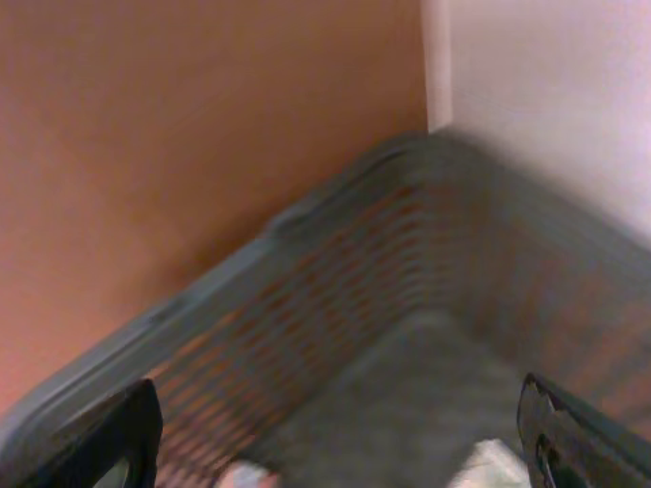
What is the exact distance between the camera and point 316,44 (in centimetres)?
46.9

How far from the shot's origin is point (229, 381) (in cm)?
39.6

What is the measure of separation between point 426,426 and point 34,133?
1.478 ft

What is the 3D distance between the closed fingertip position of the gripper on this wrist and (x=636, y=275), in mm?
262

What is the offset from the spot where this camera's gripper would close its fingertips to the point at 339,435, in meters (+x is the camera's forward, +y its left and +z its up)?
(0.382, -0.013, -0.175)

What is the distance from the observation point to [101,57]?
14.05 inches

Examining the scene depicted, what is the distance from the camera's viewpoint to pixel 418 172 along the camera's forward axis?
1.200ft

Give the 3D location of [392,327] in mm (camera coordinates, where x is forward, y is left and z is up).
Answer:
(517, -80, -99)

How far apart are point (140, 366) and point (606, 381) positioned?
36.2cm

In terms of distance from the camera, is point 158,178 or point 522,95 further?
point 522,95

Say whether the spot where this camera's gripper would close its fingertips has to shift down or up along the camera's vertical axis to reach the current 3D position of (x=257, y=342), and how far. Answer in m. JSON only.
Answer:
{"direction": "down", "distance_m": 0.052}

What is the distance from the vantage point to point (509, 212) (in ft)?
1.09

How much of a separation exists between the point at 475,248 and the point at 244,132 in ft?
0.87

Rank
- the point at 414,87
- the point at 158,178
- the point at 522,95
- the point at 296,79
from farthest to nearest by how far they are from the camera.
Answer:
the point at 414,87 → the point at 522,95 → the point at 296,79 → the point at 158,178

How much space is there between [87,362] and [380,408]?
30.3 centimetres

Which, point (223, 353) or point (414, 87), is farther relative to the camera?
point (414, 87)

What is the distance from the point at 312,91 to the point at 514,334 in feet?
1.10

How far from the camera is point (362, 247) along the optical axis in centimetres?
39.5

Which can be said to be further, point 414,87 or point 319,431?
point 414,87

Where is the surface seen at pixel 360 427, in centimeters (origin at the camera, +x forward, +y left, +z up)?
(47.7, -3.8, -20.0)

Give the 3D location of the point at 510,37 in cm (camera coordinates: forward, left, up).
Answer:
(47.5, -20.5, 22.8)

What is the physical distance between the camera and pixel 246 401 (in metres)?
0.43

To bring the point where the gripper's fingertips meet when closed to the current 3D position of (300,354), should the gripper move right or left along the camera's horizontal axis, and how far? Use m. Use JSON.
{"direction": "left", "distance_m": 0.027}

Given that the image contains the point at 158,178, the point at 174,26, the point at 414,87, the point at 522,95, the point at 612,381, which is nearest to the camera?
the point at 612,381

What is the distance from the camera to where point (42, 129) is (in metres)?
0.35

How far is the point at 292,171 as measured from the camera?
0.53m

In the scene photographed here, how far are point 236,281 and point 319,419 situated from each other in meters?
0.24
